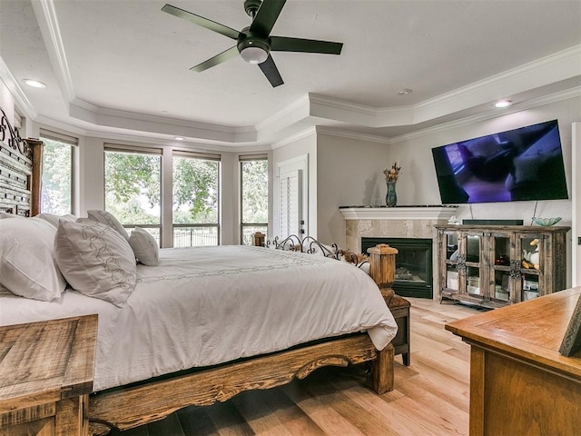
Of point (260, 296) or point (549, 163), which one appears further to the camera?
point (549, 163)

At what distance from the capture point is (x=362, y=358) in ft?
6.60

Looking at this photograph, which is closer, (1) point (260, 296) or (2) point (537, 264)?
(1) point (260, 296)

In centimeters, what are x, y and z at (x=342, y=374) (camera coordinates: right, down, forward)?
(38, 114, 231)

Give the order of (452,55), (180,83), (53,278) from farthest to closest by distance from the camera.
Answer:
1. (180,83)
2. (452,55)
3. (53,278)

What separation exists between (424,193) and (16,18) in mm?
4827

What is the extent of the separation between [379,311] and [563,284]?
2.58m

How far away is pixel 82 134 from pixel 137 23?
9.58 ft

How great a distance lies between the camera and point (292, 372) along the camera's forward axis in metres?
1.81

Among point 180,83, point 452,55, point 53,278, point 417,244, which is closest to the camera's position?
point 53,278

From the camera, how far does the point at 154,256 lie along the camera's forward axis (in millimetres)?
2158

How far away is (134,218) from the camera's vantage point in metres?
5.25

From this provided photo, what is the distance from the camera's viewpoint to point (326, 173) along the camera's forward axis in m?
4.73

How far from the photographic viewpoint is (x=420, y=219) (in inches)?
177

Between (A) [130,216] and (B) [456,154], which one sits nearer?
(B) [456,154]

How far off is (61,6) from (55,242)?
2.03 m

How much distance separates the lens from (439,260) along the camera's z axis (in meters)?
4.24

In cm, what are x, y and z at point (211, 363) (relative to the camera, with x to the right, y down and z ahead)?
(-39, 71, 155)

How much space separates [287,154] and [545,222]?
3.63 metres

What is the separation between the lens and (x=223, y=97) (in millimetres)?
4133

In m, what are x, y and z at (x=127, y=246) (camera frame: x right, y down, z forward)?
(-0.94, 0.16, 1.83)

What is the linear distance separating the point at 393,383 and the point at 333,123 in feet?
10.9

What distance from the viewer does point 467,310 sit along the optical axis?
3.89 m
